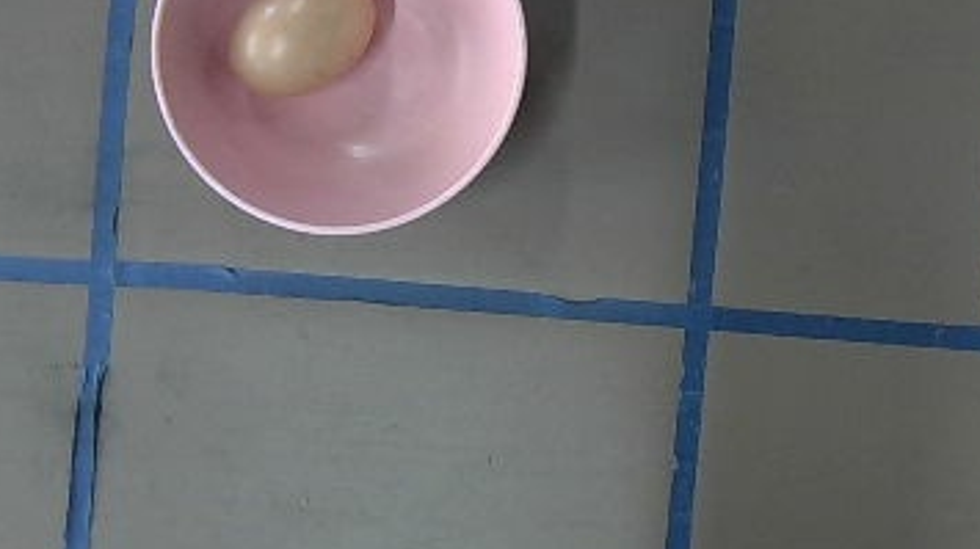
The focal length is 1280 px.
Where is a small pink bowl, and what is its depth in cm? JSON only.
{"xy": [360, 155], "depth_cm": 50.7}
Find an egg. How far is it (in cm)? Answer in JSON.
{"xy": [305, 31], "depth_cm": 49.1}
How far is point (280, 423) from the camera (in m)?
0.52
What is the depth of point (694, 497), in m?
0.52
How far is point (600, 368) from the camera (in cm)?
51.9
